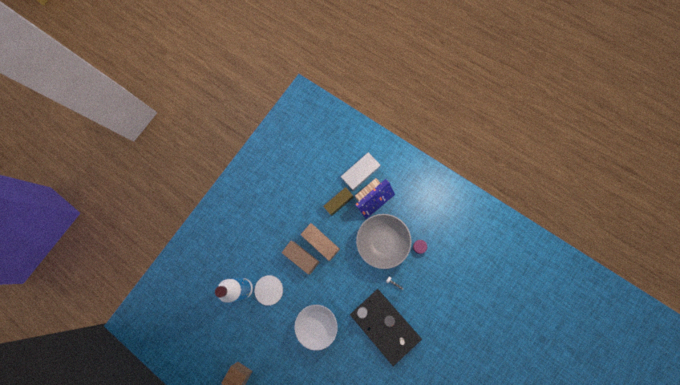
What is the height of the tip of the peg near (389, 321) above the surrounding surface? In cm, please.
1.3
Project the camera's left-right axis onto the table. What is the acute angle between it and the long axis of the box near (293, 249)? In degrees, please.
37
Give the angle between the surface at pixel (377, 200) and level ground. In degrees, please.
69
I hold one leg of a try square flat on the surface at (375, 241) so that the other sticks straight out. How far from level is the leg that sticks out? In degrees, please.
87
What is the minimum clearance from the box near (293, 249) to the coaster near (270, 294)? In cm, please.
7.4
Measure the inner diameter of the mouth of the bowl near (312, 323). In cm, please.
12.2
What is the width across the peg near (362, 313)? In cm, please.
2.8
